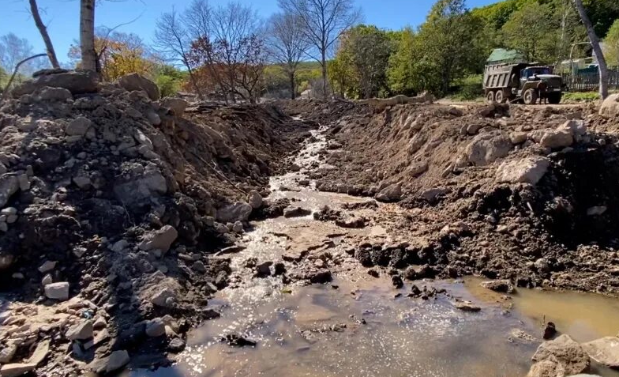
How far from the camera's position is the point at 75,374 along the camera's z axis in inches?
141

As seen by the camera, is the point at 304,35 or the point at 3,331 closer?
the point at 3,331

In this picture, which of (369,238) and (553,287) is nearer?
(553,287)

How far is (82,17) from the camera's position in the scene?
813 centimetres

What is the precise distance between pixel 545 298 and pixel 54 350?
202 inches

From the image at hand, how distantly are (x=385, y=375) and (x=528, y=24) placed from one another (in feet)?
104

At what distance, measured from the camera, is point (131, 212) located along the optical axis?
5.53 meters

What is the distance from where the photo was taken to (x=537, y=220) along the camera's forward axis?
18.5 feet

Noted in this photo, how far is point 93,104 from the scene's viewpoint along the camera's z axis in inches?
269

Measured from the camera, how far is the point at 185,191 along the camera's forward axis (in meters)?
6.72

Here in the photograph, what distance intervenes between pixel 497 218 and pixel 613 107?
3226 millimetres

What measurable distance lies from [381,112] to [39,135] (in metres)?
10.9

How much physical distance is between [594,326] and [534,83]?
44.3 ft

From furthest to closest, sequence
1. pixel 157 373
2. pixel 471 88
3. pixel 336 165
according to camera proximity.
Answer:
1. pixel 471 88
2. pixel 336 165
3. pixel 157 373

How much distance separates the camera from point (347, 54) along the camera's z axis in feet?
109

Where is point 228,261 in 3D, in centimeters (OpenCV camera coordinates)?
(-110, 99, 560)

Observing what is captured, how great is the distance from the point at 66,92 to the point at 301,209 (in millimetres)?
4387

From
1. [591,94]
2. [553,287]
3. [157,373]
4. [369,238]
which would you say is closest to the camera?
[157,373]

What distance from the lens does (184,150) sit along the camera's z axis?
820 centimetres

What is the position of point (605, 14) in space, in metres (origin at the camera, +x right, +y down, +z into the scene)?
(28.47, -16.67, 37.74)

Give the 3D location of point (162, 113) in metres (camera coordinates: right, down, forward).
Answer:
(-2.87, -1.47, 8.04)

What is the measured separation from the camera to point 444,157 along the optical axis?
26.5 ft

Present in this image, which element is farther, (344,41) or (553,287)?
(344,41)
